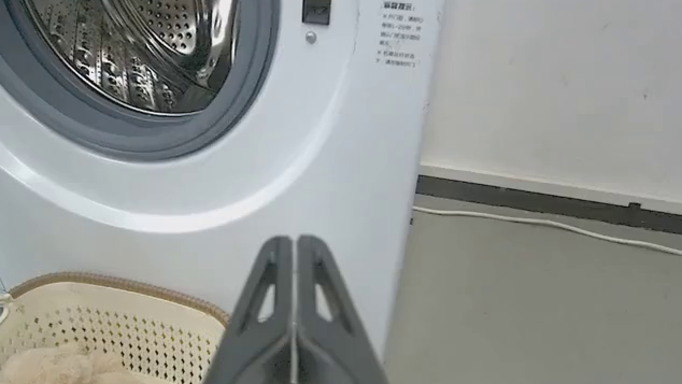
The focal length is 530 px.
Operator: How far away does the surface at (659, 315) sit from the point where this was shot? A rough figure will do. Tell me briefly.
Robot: It's roughly 85cm from the lens.
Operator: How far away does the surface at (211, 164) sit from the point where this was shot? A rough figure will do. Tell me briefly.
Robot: It's roughly 52cm from the lens.
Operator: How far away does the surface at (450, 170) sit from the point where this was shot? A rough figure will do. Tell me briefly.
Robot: It's roughly 106cm from the lens.
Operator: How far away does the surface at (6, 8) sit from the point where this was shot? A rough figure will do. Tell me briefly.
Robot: It's roughly 53cm from the lens.
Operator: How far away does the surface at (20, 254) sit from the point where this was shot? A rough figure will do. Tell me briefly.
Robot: It's roughly 64cm from the lens.
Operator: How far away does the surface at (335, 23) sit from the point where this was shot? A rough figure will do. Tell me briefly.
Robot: It's roughly 43cm from the lens.
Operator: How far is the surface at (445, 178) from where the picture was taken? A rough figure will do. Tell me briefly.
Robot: Maybe 107cm.
